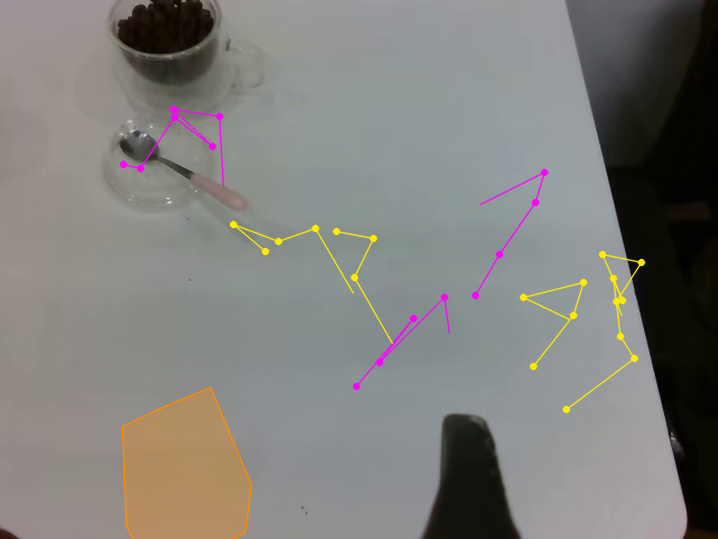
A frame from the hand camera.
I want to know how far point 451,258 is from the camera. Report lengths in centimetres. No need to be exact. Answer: 53
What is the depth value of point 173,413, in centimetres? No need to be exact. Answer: 46
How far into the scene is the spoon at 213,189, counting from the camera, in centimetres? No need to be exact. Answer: 53
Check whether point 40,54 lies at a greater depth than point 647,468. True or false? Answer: true
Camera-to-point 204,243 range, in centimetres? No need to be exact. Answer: 52
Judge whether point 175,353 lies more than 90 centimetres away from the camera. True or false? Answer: false
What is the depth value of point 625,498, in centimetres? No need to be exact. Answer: 45
